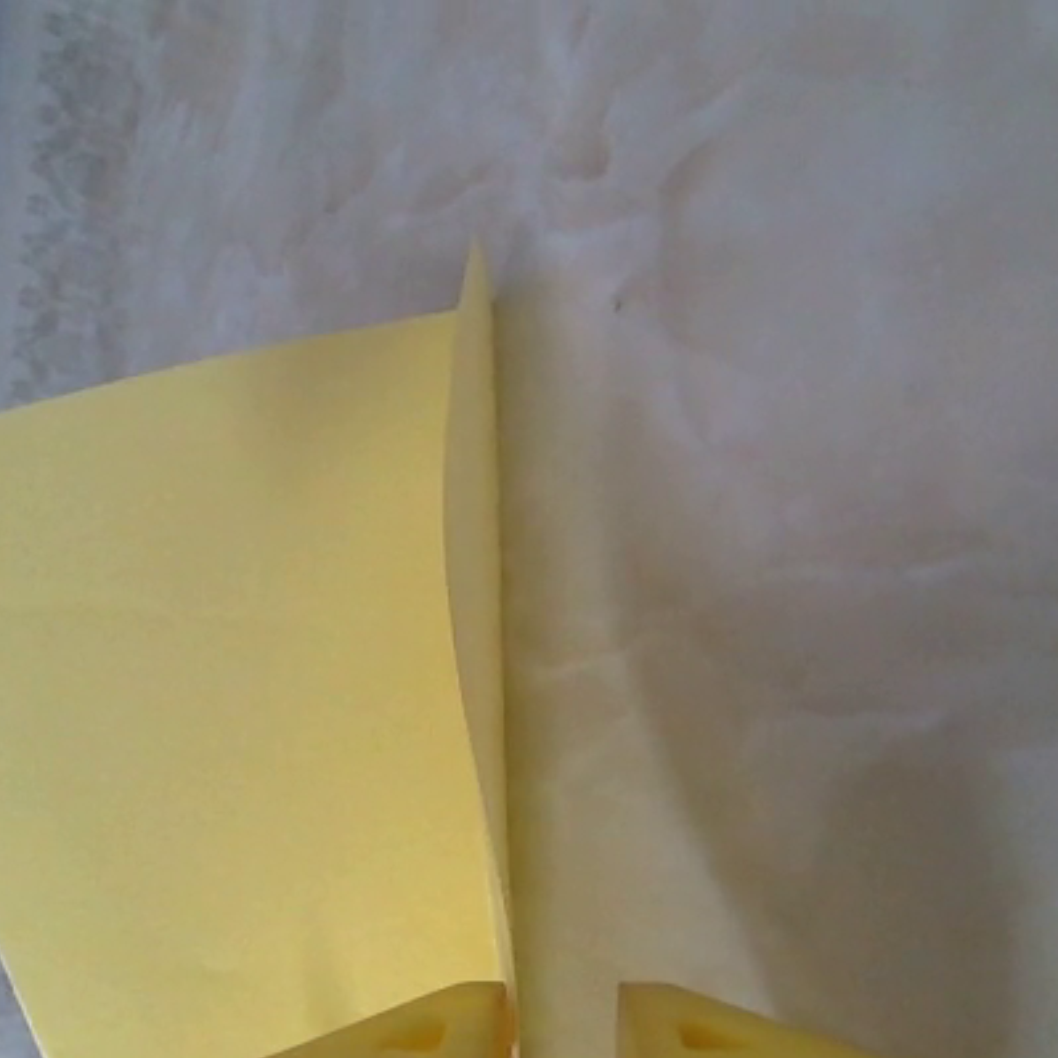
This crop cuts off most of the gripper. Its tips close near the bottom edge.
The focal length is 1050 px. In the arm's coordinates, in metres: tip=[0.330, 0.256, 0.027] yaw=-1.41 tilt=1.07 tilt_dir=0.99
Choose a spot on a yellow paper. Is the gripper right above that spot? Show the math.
Yellow paper: at (200, 698)
Where the gripper would land: (699, 1017)
Gap right in the image ≈ -0.075 m
Gap up in the image ≈ 0.037 m
Image right, in the arm's axes = (cos(yaw), sin(yaw)) = (cos(-1.41), sin(-1.41)) = (0.160, -0.987)
Image up, in the arm's axes = (-sin(yaw), cos(yaw)) = (0.987, 0.160)
Move = gap right × image right + gap up × image up = -0.075 × (0.160, -0.987) + 0.037 × (0.987, 0.160) = (0.025, 0.080) m
Goal = tip + move = (0.330, 0.256) + (0.025, 0.080) = (0.355, 0.336) m
Length of the move = √(0.025² + 0.080²) = 0.084 m
Lined up (within 0.02 m)? 0.084 ≥ 0.02, so no
